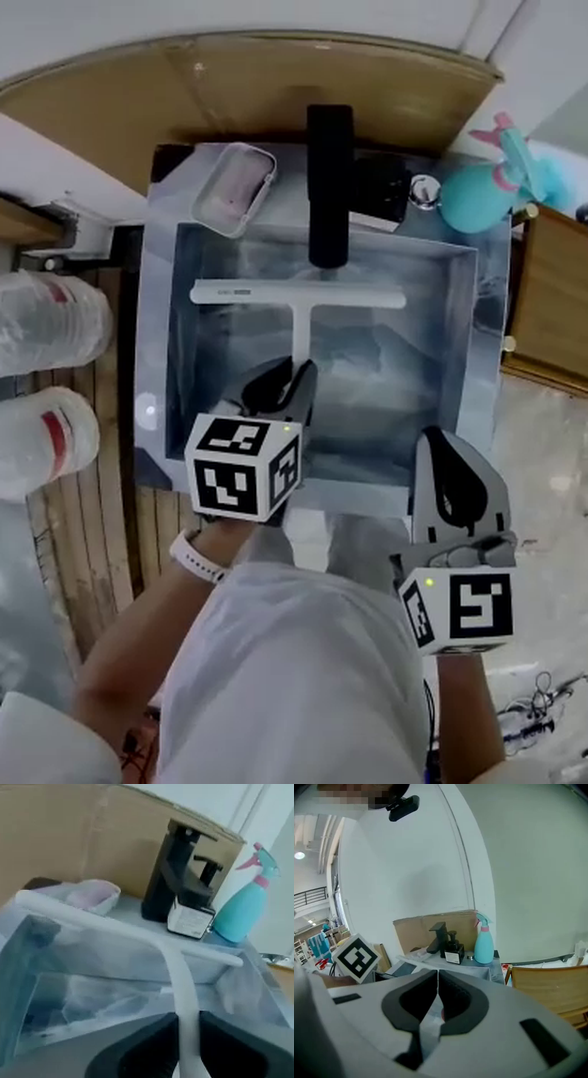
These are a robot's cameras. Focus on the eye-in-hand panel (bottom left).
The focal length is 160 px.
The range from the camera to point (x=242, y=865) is 0.29 metres.
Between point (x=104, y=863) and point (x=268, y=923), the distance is 0.85 metres.
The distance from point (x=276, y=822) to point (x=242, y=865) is 0.16 metres.
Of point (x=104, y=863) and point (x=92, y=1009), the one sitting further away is point (x=104, y=863).
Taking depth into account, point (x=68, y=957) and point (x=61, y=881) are 0.15 metres apart.
